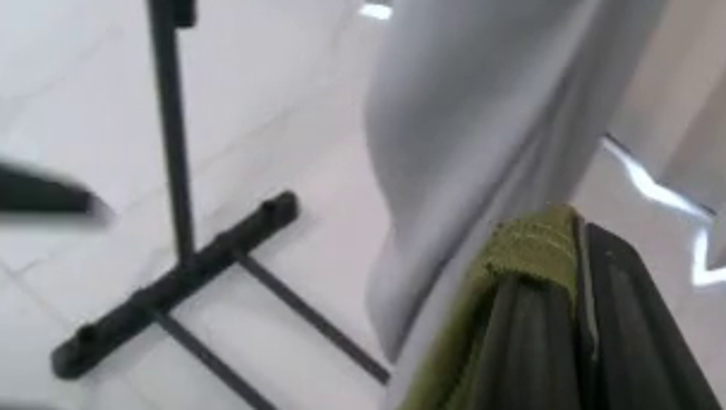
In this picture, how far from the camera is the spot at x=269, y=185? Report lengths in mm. 1244 mm.
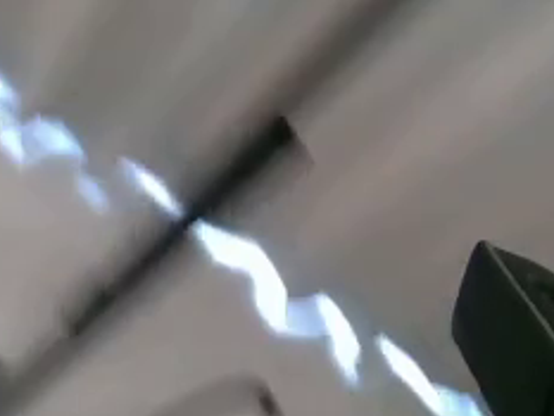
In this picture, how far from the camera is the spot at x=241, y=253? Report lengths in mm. 1469 mm.
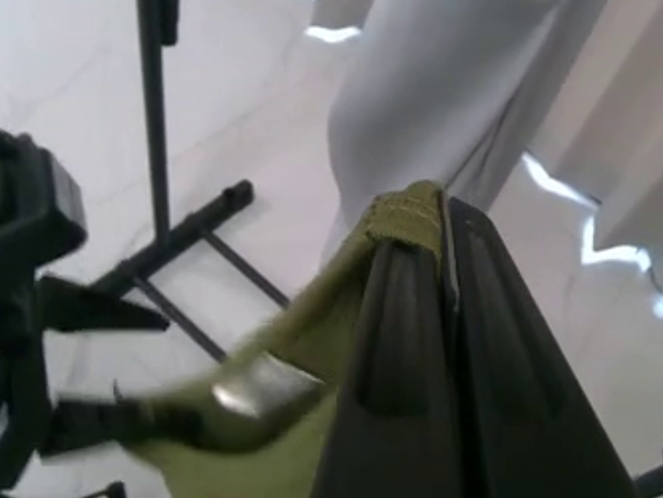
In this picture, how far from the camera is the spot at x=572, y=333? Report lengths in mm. 1145 mm.
